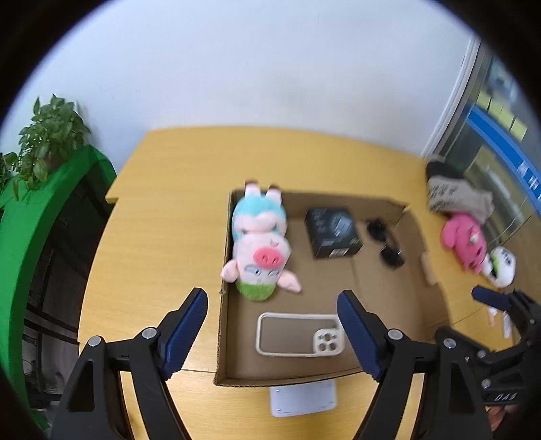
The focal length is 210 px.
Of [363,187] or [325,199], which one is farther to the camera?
[363,187]

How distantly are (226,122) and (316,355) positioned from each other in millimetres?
796

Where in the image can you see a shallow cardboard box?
(223, 325)

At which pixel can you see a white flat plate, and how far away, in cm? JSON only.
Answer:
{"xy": [303, 399], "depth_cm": 25.0}

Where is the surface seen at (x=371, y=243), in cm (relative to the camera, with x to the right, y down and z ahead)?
(23.8, 2.1, 46.0)

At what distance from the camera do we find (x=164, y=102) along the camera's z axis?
23.13 inches

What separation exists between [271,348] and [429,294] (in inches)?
14.13

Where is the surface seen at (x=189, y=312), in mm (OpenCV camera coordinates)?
(-39, 37, 89)

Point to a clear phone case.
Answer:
[299,335]

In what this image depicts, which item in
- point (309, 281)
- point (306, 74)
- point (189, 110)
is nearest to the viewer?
point (309, 281)

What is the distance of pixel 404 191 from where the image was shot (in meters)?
0.622

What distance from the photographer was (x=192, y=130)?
68.1cm

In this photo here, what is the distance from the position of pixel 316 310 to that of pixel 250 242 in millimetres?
178

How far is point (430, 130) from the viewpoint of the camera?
27.63 inches

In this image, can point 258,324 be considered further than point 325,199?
No

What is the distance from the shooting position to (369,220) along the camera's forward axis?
0.492m

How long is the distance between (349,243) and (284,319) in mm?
194

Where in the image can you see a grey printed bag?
(453,196)

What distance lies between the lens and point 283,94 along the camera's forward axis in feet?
2.060

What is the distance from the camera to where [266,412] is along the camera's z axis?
0.247 m

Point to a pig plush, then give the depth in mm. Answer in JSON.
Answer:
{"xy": [260, 247], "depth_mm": 304}

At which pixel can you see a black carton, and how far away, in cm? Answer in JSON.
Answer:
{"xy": [333, 234], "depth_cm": 40.4}

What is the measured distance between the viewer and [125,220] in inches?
16.52
